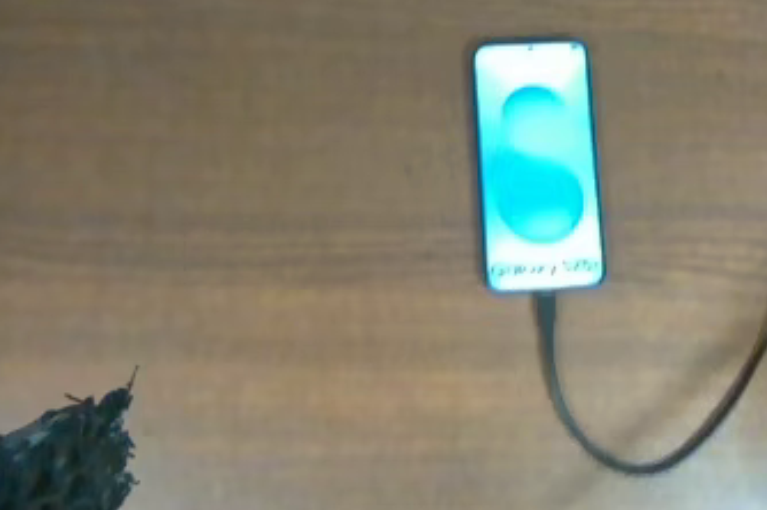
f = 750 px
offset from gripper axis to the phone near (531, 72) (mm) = 33 right, 73 down
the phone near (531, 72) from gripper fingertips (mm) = 408
